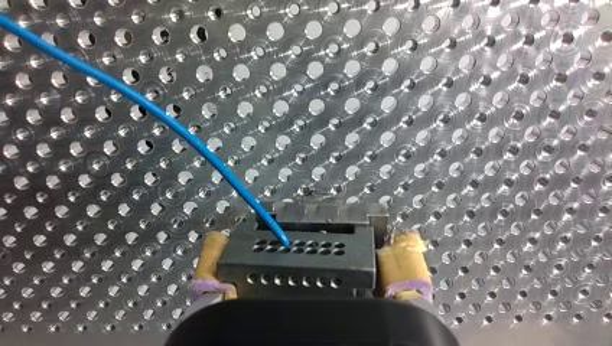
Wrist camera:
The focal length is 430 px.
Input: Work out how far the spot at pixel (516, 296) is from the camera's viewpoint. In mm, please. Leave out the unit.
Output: 301
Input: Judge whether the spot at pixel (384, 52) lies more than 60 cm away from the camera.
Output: no
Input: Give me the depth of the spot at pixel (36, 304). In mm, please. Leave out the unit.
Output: 301
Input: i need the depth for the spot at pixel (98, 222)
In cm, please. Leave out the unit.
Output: 28.2
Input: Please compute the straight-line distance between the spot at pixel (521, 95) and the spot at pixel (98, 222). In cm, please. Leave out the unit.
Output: 27.0
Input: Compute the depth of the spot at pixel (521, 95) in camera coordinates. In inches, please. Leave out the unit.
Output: 9.8
